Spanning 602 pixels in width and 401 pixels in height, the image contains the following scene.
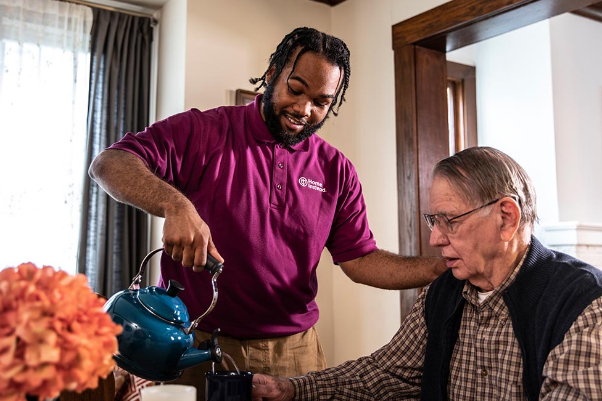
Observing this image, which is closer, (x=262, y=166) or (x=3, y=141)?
(x=262, y=166)

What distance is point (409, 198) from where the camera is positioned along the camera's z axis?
3104mm

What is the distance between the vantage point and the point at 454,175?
1.48 meters

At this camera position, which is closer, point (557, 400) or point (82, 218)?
point (557, 400)

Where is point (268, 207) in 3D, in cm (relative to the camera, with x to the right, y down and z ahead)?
(-9, 2, 189)

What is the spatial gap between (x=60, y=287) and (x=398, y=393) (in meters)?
1.06

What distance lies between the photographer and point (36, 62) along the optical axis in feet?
10.4

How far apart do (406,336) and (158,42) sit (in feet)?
7.84

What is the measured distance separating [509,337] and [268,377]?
520mm

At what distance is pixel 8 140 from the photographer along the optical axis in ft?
10.1

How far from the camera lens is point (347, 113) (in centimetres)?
354

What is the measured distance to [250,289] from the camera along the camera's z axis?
182cm

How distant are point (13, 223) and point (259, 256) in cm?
172

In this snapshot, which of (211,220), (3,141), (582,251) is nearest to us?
(211,220)

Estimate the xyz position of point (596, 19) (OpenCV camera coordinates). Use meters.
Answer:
(1.93, -1.19, 4.35)

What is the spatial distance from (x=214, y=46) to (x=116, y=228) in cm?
101

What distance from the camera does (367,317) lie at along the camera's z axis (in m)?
3.33

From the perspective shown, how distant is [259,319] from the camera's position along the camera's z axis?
5.99 ft

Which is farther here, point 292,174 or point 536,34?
point 536,34

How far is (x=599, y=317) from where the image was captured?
123 centimetres

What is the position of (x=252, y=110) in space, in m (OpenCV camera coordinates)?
(-0.14, -0.27, 1.96)

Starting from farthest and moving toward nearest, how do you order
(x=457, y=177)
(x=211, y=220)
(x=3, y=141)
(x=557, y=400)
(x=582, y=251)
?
(x=582, y=251)
(x=3, y=141)
(x=211, y=220)
(x=457, y=177)
(x=557, y=400)

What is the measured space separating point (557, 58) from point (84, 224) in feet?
9.81
